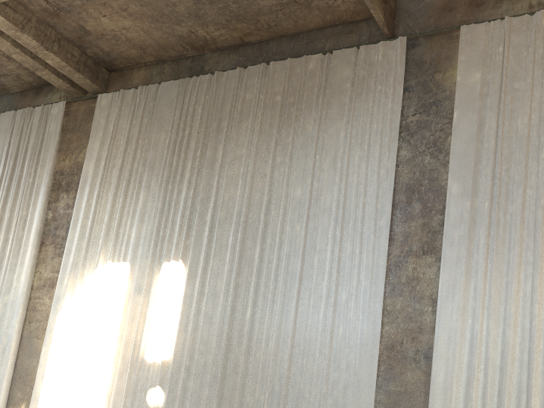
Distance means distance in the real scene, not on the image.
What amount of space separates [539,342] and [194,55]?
9.78 metres

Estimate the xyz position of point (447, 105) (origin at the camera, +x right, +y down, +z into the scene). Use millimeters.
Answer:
(3064, -1700, 11845)

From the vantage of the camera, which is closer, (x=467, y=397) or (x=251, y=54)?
(x=467, y=397)

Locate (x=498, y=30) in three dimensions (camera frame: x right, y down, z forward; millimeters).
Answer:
(3853, -2927, 11686)

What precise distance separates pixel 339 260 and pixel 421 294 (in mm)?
1571

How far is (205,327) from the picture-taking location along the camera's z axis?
12401 millimetres

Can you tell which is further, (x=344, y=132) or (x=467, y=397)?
(x=344, y=132)

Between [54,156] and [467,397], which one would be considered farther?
[54,156]

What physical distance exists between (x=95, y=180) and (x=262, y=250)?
5.07 meters

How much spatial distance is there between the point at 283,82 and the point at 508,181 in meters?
5.06

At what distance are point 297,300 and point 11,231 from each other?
27.1ft

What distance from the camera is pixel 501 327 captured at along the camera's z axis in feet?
32.4

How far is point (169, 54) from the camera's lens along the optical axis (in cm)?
1560

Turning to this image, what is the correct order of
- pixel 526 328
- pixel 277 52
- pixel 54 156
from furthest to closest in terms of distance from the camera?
1. pixel 54 156
2. pixel 277 52
3. pixel 526 328

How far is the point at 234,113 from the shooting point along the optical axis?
1404 cm

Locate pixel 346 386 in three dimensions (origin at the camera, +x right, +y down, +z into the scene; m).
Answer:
(1.23, 2.98, 10.64)

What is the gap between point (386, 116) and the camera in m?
12.2

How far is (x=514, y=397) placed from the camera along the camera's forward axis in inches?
371

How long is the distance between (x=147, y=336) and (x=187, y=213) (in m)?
2.61

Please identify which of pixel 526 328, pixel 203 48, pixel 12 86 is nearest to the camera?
pixel 526 328

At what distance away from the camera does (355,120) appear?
1249 cm

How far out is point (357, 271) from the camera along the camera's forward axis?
11.3 m

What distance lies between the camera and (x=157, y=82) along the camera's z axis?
620 inches
